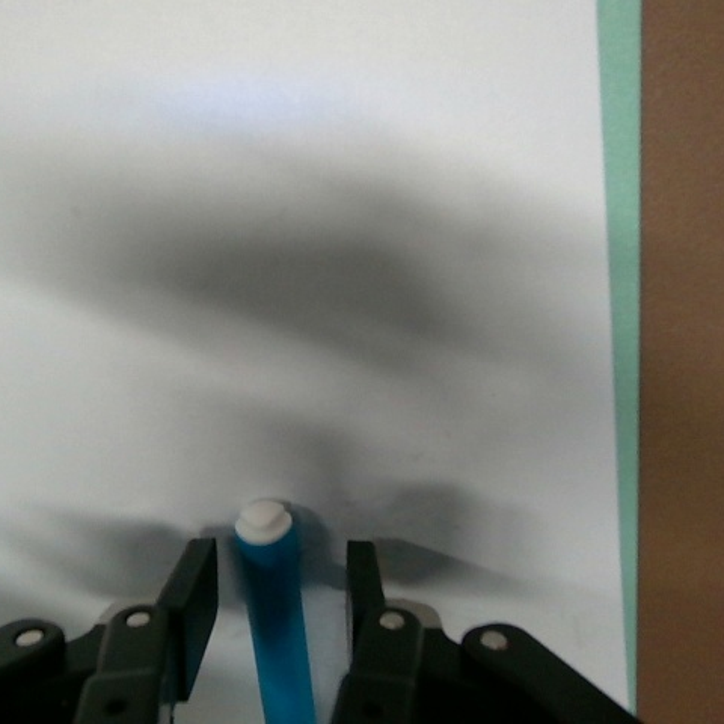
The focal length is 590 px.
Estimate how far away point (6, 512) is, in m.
0.17
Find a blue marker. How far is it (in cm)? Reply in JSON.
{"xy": [267, 536], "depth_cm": 14.9}
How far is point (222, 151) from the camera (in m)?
0.14
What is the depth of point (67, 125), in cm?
13.5
